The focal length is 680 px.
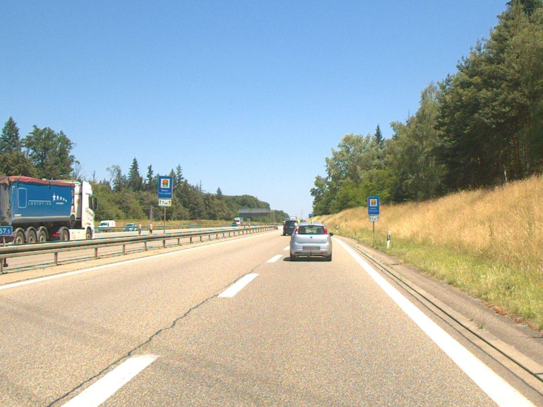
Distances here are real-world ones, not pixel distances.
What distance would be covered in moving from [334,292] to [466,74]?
5725 cm

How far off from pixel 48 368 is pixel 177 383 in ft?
5.29

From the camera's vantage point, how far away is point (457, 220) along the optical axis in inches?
1157

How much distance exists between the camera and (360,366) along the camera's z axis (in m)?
7.22

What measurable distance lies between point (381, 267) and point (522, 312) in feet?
40.0

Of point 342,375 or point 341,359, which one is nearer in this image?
point 342,375

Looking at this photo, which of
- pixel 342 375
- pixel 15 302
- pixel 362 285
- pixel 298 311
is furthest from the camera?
pixel 362 285

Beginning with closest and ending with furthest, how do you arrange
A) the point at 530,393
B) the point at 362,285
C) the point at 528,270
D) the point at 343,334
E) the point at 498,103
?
the point at 530,393 → the point at 343,334 → the point at 528,270 → the point at 362,285 → the point at 498,103

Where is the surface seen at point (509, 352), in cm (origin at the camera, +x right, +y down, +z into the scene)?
(284, 170, 792)

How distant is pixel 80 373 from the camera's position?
7076mm

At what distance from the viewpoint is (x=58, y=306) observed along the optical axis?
1271 cm

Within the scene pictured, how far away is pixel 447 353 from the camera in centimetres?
797

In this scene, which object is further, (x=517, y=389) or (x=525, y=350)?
(x=525, y=350)

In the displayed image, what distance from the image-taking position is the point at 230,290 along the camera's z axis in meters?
15.1

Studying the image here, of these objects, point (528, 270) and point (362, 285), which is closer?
point (528, 270)

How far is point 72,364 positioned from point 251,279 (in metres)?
10.3

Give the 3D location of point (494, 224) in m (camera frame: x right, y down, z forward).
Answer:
(7.20, 0.63, 21.54)

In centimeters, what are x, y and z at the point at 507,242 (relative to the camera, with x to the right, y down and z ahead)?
(699, 112, 1972)

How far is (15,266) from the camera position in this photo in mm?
24312

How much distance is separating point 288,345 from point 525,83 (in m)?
41.1

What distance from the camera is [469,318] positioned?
10579mm

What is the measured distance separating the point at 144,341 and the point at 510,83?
47.3m

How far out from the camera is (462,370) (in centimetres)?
696
